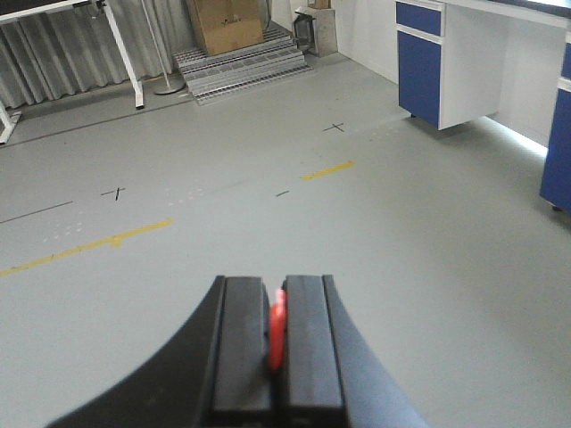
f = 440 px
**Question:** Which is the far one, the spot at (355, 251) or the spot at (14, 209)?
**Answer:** the spot at (14, 209)

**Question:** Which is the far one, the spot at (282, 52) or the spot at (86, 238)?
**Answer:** the spot at (282, 52)

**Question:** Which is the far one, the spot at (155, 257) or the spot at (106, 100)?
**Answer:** the spot at (106, 100)

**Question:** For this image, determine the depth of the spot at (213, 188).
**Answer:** 2.21 m

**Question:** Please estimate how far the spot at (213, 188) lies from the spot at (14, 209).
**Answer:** 1.11 m

